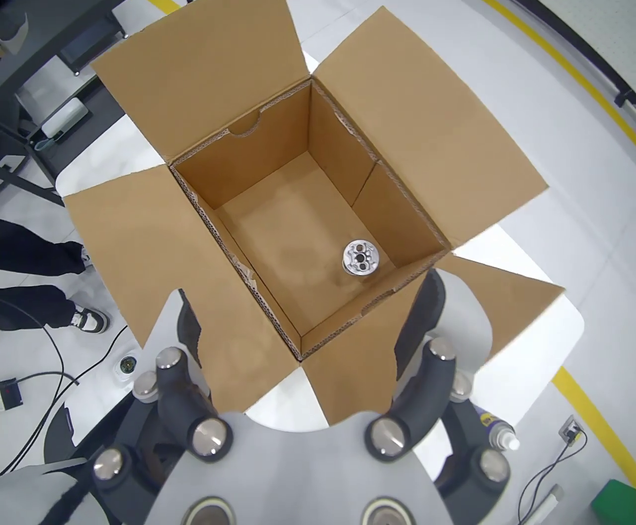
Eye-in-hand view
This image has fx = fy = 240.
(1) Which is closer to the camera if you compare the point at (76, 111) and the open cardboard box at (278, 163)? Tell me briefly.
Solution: Should be the open cardboard box at (278, 163).
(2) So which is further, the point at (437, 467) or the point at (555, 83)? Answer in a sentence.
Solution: The farther one is the point at (555, 83).
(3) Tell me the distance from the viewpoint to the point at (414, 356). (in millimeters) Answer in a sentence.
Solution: It's roughly 80 millimetres from the lens.
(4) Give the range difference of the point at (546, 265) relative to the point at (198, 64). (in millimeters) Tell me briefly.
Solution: About 895 millimetres further away.
